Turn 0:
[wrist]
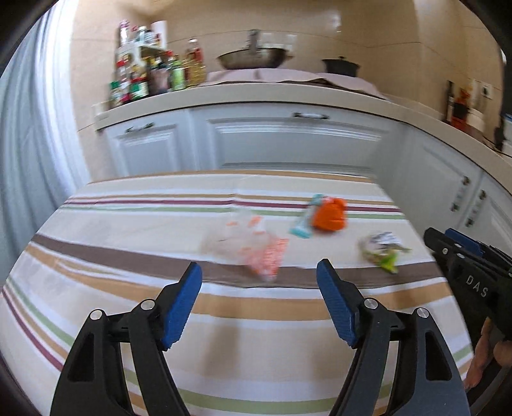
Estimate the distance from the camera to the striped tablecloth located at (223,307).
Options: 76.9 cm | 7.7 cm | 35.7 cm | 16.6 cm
16.6 cm
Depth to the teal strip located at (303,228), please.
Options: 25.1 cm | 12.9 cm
25.1 cm
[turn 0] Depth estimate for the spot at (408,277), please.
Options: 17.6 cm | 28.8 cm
17.6 cm
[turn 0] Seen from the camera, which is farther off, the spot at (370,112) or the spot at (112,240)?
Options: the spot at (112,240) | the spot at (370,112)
the spot at (370,112)
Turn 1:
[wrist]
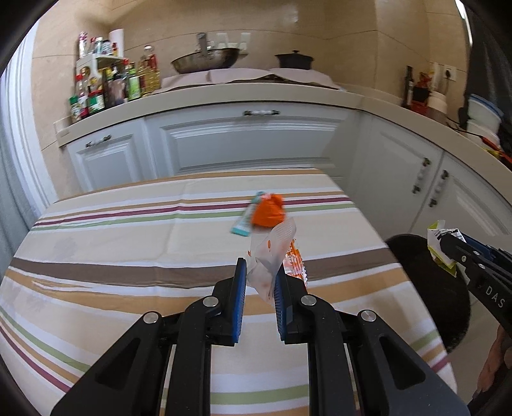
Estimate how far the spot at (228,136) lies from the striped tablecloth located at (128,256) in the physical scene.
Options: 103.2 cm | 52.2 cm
52.2 cm
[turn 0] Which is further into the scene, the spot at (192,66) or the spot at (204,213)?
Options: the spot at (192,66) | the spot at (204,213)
the spot at (192,66)
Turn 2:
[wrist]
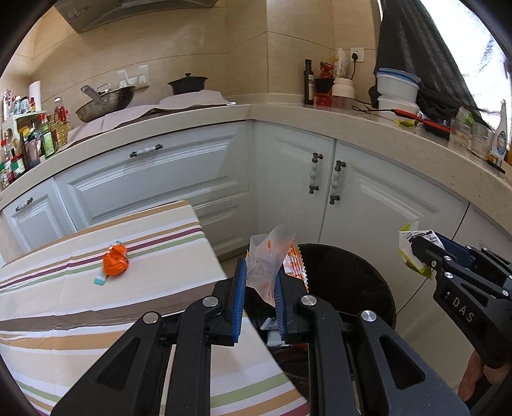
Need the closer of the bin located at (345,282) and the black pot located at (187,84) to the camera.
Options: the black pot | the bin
the bin
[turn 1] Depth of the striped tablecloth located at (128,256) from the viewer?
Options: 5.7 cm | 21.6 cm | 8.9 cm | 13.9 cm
21.6 cm
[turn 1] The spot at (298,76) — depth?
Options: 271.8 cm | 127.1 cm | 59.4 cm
59.4 cm
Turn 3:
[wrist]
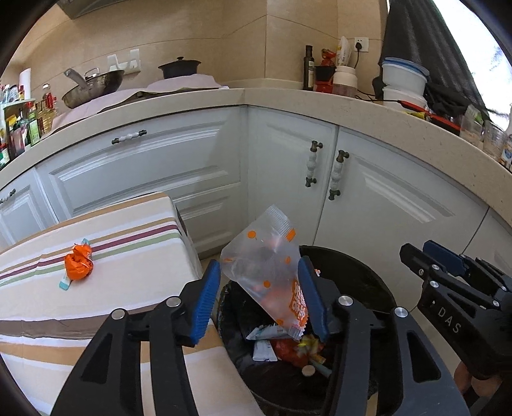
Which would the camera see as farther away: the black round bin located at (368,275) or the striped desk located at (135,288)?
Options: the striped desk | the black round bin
the black round bin
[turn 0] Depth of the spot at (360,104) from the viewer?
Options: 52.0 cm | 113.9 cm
52.0 cm
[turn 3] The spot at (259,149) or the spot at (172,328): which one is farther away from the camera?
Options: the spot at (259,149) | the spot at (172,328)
the spot at (259,149)
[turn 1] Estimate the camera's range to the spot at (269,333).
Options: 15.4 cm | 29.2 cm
15.4 cm
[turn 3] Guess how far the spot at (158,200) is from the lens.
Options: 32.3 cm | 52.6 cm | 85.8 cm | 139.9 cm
32.3 cm
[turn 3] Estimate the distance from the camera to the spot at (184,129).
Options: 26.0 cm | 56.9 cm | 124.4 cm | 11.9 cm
56.9 cm
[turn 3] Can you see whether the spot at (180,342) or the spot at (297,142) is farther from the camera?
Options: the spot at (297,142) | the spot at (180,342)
the spot at (297,142)
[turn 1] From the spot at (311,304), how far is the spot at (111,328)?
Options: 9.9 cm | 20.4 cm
20.4 cm
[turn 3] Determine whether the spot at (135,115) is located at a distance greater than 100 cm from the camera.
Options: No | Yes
No
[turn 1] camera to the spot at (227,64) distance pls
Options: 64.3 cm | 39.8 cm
64.3 cm
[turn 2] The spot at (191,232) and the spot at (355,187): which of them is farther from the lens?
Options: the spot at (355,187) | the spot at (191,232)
the spot at (355,187)
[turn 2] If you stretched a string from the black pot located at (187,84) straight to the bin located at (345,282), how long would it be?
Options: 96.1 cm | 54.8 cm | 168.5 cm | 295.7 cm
96.1 cm
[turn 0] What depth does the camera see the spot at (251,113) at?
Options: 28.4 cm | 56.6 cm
56.6 cm
